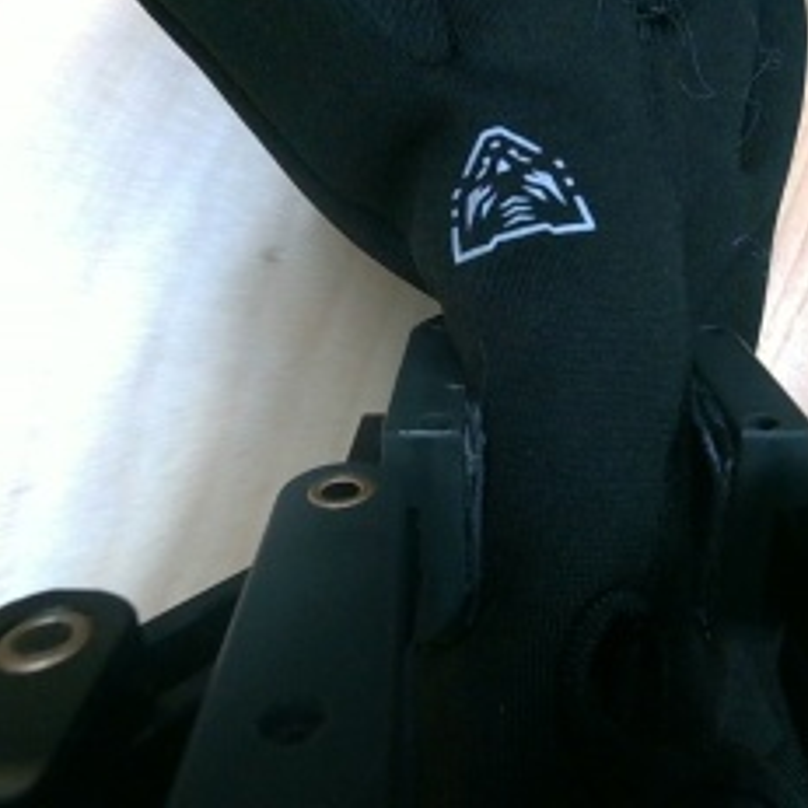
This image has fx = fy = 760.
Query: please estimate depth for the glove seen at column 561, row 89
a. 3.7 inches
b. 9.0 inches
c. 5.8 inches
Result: a
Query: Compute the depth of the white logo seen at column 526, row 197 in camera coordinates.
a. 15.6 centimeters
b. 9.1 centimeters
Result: b
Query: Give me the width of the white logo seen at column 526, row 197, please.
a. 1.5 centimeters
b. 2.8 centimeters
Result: a
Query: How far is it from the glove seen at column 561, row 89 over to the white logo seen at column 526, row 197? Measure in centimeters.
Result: 1.6 centimeters
